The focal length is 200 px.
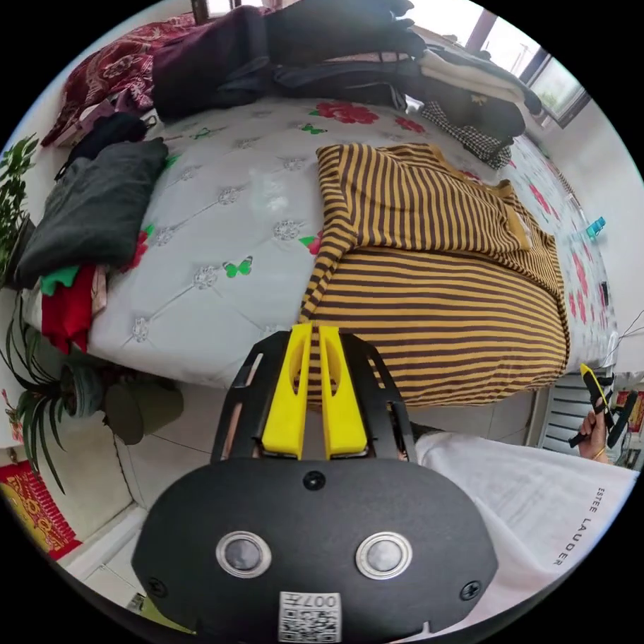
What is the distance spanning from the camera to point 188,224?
0.240 meters

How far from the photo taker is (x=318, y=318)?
23.1 cm

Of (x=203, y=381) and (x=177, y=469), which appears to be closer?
(x=203, y=381)

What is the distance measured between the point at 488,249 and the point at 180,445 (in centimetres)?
164.4

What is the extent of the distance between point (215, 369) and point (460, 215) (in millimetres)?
423

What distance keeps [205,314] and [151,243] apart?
0.576 ft

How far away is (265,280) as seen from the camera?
23.3 cm

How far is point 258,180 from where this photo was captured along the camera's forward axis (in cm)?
26.0

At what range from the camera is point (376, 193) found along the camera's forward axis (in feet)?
0.822

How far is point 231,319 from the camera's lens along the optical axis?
221 millimetres

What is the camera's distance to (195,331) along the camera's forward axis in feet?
0.704

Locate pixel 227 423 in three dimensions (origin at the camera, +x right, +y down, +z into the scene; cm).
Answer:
(-3.6, 3.9, 6.5)

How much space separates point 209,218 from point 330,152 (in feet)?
0.675

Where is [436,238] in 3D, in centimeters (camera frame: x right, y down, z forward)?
(16.6, -12.3, 24.8)

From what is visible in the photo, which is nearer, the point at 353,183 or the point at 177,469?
the point at 353,183

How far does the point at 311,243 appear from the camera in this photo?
247mm

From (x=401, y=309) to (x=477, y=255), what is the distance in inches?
7.49

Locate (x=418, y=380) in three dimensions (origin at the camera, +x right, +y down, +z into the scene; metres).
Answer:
(0.124, 0.074, 0.232)

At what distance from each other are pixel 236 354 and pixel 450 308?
0.920ft

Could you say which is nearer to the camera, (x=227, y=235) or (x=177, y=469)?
(x=227, y=235)

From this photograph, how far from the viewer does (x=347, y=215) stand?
22.9 centimetres
